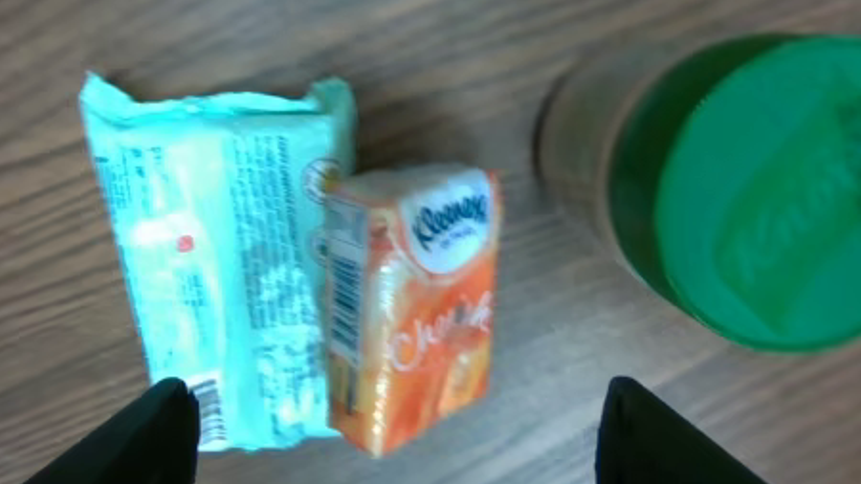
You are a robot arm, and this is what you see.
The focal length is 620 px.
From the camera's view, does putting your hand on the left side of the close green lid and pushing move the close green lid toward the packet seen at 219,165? No
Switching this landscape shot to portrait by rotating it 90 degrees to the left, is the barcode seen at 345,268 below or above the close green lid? Below
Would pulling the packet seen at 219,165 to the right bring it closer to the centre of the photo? Yes
